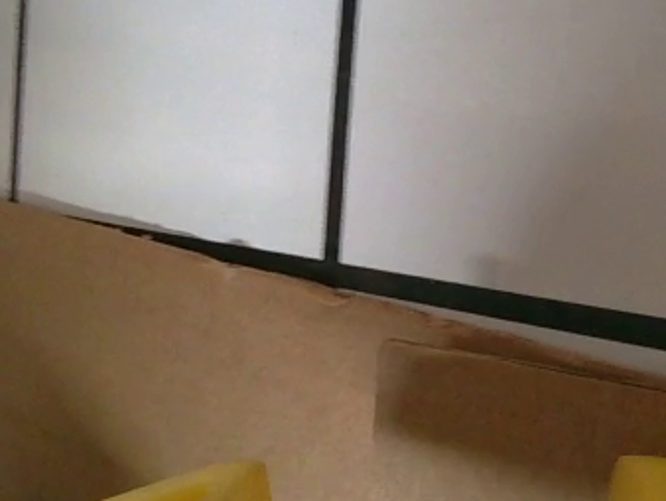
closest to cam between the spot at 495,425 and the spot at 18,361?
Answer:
The spot at 495,425
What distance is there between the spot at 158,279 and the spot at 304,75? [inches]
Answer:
2.0 inches
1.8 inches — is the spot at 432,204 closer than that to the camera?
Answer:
No
